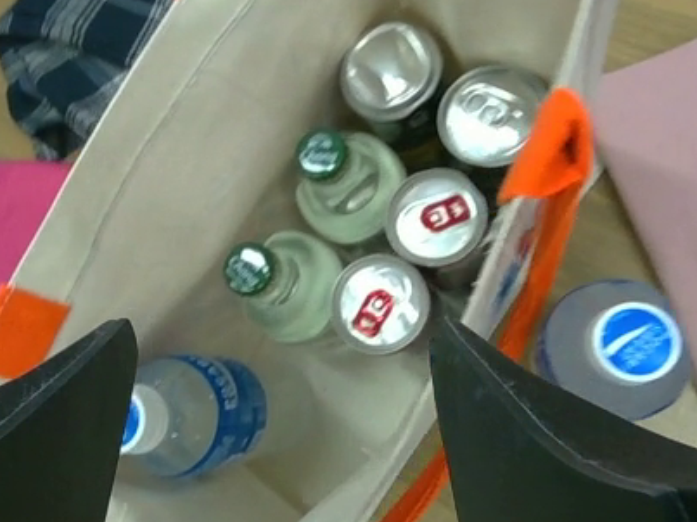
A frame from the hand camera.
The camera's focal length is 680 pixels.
| pixel (562,455) depth value | 7.7cm |
| closer to camera (pixel (208,125) vs pixel (31,405)) | Pixel (31,405) |
| depth to pixel (282,68) | 33.0cm |
| pixel (203,187) depth estimate | 33.3cm |
